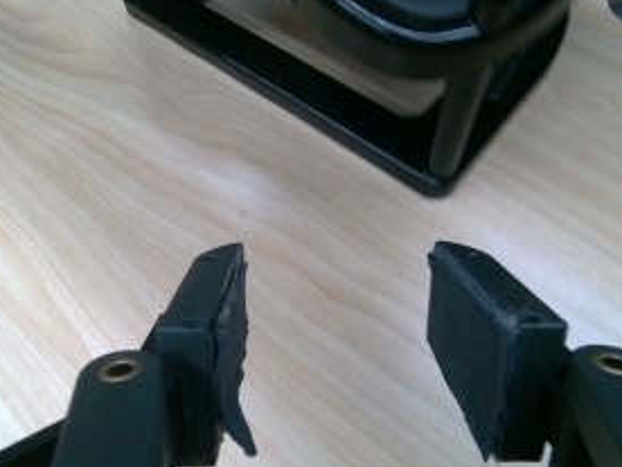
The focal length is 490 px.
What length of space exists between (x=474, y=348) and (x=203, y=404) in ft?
0.149

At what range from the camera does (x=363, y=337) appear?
0.237 metres

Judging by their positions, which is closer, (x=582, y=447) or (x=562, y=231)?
(x=582, y=447)

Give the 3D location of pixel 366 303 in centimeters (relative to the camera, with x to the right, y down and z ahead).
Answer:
(2.7, 3.5, 24.5)

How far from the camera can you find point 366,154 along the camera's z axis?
28.0 cm

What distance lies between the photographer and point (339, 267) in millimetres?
254

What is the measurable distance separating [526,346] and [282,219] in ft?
0.666

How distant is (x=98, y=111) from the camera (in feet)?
1.019

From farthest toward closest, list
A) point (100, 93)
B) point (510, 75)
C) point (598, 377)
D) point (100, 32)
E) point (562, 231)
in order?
point (100, 32) → point (100, 93) → point (510, 75) → point (562, 231) → point (598, 377)

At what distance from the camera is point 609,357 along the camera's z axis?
7.1 cm

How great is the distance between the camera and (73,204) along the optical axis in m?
0.280

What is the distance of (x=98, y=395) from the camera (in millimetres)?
63

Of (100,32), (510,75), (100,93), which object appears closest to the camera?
(510,75)

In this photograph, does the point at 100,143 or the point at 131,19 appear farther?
the point at 131,19

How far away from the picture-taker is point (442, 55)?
18.1 cm

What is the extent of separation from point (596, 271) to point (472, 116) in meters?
0.104

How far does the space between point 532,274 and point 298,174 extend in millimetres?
134

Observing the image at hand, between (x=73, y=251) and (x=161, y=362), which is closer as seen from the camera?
(x=161, y=362)

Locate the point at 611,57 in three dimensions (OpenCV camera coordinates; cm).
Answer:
(18.5, -10.8, 30.8)

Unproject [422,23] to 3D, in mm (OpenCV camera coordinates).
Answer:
(41, -76, 181)

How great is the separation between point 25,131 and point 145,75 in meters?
0.084

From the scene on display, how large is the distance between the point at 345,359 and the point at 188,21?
244mm

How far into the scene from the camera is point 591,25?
0.320 metres
